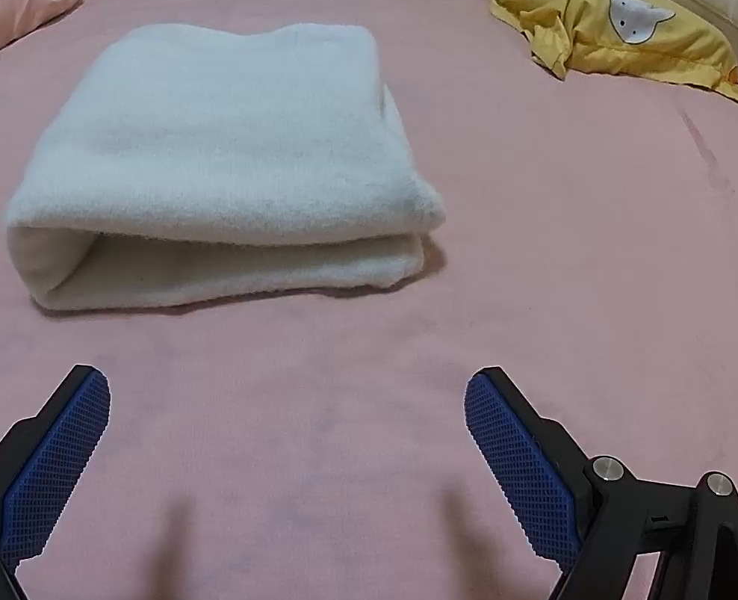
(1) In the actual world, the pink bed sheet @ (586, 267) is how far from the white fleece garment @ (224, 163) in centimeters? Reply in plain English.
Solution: ~21.5 centimetres
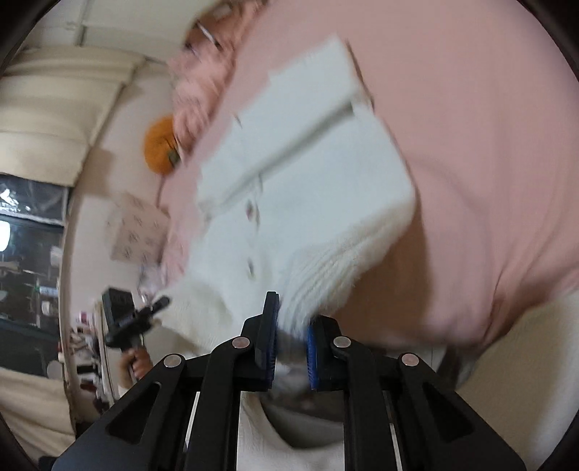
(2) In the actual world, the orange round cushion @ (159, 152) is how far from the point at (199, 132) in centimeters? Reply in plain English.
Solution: ~32.0 centimetres
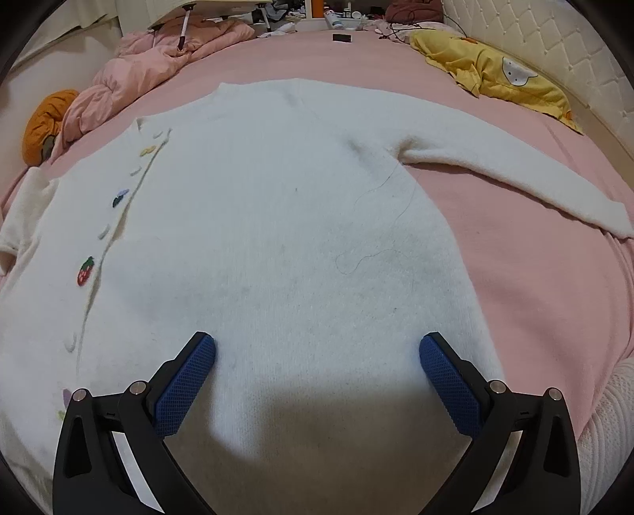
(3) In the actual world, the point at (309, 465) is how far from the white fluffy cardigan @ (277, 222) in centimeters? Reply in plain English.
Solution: ~12.5 centimetres
